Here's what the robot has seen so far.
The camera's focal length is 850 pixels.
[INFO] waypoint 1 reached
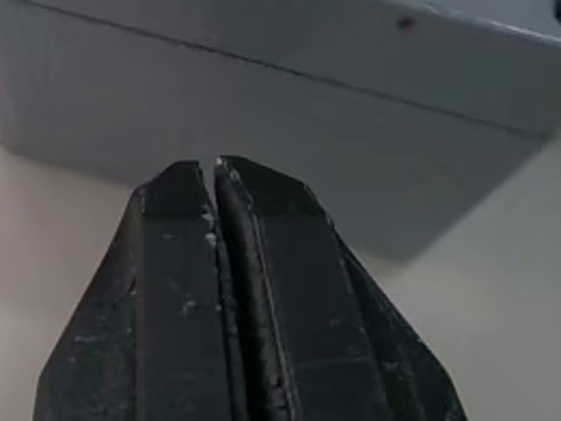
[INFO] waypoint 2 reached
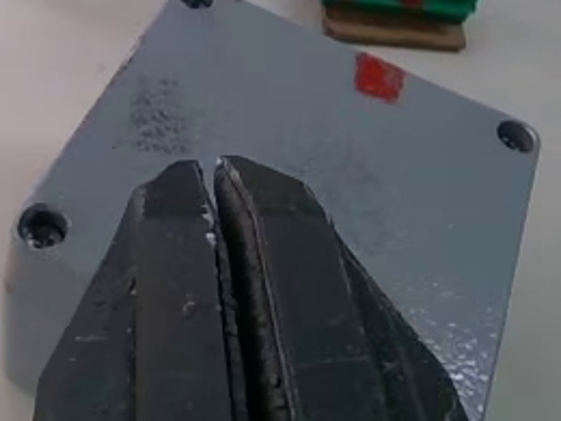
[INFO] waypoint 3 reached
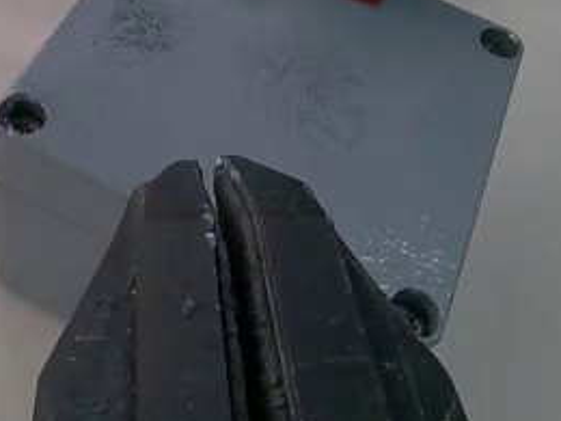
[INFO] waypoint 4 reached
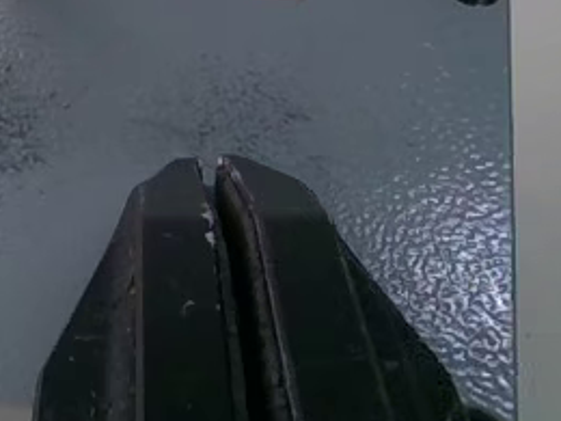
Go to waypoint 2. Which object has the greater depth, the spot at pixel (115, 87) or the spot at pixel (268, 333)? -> The spot at pixel (115, 87).
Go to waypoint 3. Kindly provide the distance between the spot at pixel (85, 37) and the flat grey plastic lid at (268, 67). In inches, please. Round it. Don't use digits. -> One inch.
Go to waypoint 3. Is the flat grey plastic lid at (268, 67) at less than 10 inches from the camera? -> Yes.
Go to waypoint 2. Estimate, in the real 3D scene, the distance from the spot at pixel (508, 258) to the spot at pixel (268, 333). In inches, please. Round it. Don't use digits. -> Four inches.
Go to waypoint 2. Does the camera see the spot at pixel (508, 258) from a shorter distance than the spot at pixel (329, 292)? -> No.
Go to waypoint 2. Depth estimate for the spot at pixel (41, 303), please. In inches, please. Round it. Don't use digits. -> Six inches.
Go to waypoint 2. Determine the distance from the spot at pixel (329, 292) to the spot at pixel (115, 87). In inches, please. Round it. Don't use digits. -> Four inches.
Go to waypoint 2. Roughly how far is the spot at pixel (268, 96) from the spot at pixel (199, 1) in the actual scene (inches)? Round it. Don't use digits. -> One inch.
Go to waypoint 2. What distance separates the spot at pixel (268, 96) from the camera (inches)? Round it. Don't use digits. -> Six inches.
